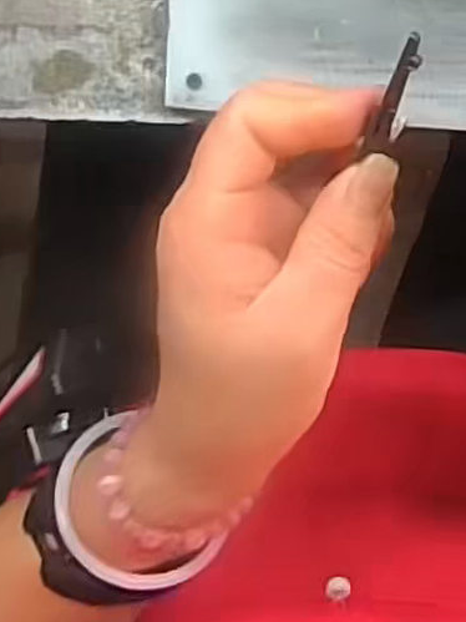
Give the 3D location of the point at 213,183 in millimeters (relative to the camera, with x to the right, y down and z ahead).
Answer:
(-5, -36, 222)

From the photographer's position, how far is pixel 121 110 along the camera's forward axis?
12.65 inches

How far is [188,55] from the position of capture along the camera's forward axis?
0.31 metres

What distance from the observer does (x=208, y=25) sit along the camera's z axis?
0.30 m

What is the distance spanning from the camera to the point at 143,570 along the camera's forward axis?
12.12 inches

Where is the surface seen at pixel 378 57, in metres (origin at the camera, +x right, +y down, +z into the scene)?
(0.058, -0.102, 0.305)

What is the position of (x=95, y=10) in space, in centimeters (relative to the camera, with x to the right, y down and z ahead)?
(-5.4, -12.0, 31.5)

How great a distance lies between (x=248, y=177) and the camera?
8.85 inches

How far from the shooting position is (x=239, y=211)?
22.7 centimetres

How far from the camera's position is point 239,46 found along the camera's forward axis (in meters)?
0.31

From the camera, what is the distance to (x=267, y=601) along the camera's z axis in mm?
340

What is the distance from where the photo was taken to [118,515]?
27.9 cm
